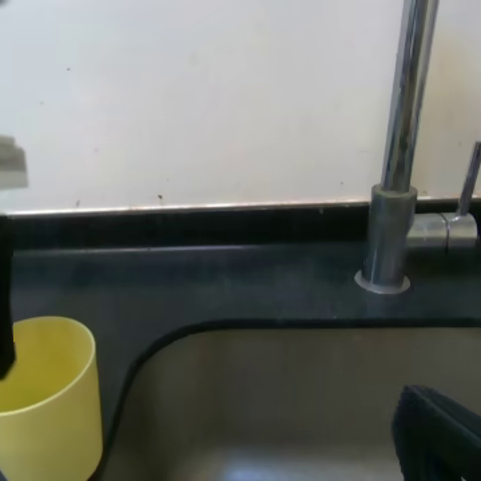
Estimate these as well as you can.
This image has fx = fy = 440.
Q: For someone opposite the camera, to bring the faucet at (402, 229) closer to the yellow cup at (38, 408), should I say move it to your right or left?
A: right
B: left
A: A
Q: To move the view from the yellow cup at (38, 408) over to the faucet at (402, 229), should the frame pan right or left?
A: left
B: right
A: B
Q: In a camera frame with z pointing forward, is the z-offset from the yellow cup at (38, 408) to the faucet at (402, 229) positive or negative?
A: negative
B: positive
A: B
